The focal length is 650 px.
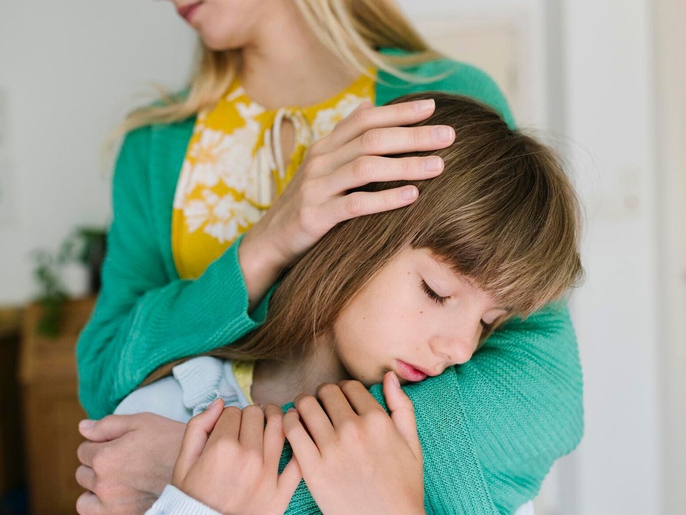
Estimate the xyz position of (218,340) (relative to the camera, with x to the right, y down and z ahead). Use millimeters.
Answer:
(-167, 111, 863)

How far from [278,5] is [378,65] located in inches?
8.9

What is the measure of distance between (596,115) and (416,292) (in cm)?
250

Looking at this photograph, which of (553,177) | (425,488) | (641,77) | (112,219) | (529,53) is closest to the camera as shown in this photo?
(425,488)

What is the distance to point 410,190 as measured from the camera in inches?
31.5

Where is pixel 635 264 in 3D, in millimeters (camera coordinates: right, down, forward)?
(1388, 35, 3063)

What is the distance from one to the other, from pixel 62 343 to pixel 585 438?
111 inches

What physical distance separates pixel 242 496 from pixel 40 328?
333cm

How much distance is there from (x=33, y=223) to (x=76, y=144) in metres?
0.62

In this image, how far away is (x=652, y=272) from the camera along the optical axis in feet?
10.0

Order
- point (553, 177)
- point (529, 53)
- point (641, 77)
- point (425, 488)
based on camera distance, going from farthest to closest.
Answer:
point (529, 53), point (641, 77), point (553, 177), point (425, 488)

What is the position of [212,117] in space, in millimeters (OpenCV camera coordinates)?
(-230, -247, 1137)

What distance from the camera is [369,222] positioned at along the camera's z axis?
0.86 meters

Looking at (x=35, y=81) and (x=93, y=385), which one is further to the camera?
(x=35, y=81)

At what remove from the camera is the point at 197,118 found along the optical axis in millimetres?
1146

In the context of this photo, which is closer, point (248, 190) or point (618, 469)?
point (248, 190)

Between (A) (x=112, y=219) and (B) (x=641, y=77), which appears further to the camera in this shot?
(B) (x=641, y=77)

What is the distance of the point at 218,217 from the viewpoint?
107 cm

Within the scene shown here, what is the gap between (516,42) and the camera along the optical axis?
3.67 m

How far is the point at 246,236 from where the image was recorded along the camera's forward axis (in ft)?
2.90

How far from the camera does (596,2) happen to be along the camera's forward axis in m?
3.04

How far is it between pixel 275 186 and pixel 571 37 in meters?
2.47

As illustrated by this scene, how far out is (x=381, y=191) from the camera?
0.80 metres
